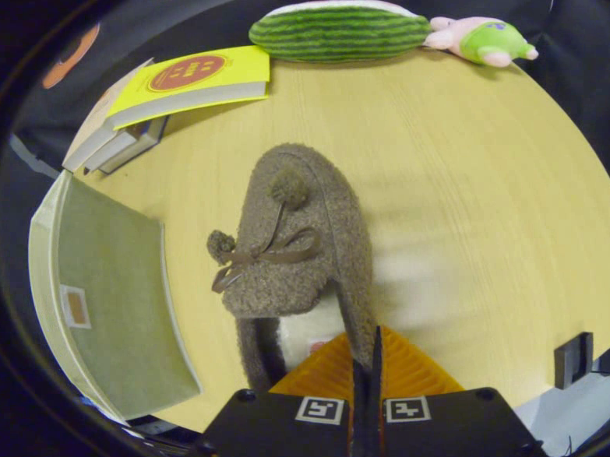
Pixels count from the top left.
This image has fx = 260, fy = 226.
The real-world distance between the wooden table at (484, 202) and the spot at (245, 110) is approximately 37.9 cm.
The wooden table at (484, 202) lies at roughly 23.1 cm from the camera.
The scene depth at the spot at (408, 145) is 27.8 cm.
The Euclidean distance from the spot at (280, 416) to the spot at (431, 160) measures 30.4 cm.
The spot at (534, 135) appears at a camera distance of 24.5 cm.
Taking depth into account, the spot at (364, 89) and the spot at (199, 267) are 36.7 cm apart.
